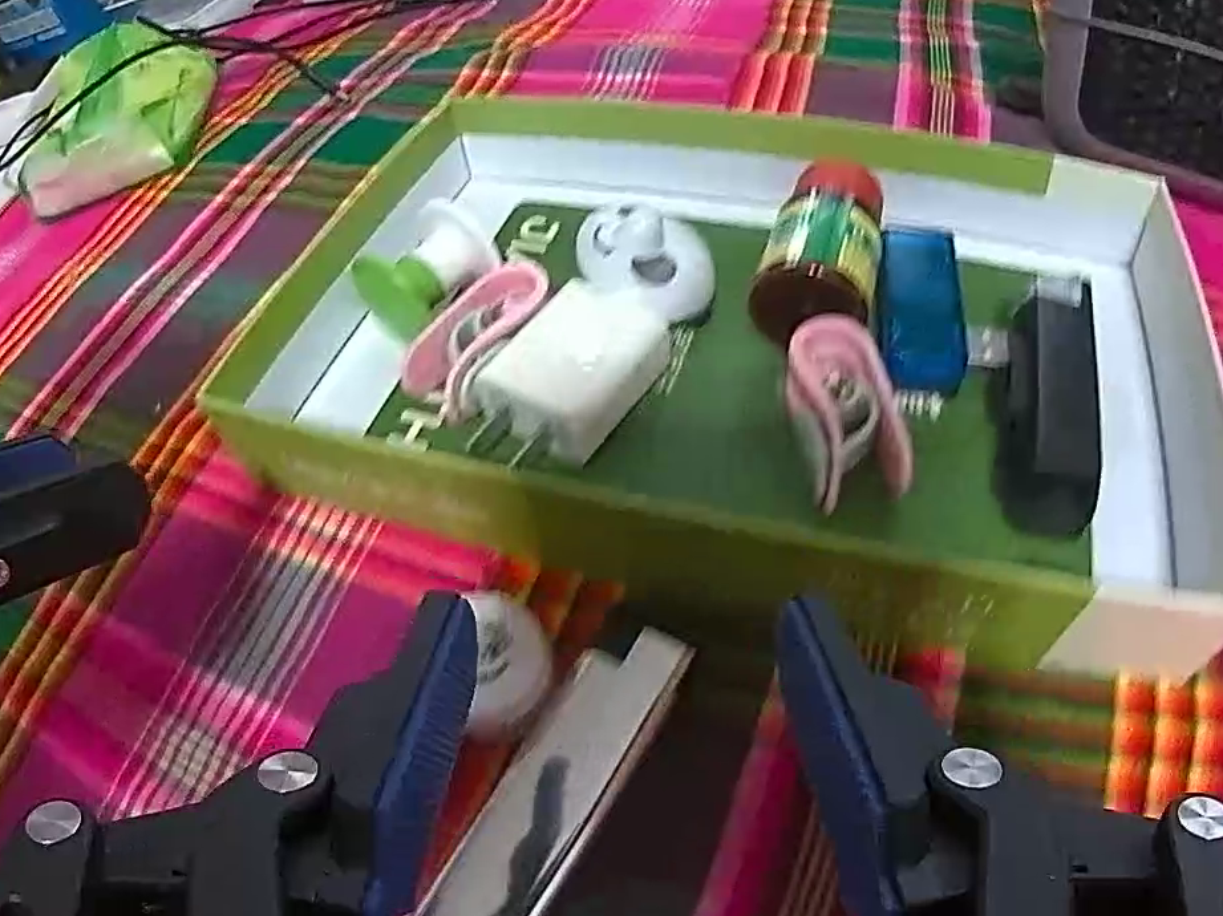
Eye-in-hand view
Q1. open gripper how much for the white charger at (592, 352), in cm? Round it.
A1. Around 5 cm

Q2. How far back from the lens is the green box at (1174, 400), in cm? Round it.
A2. Around 18 cm

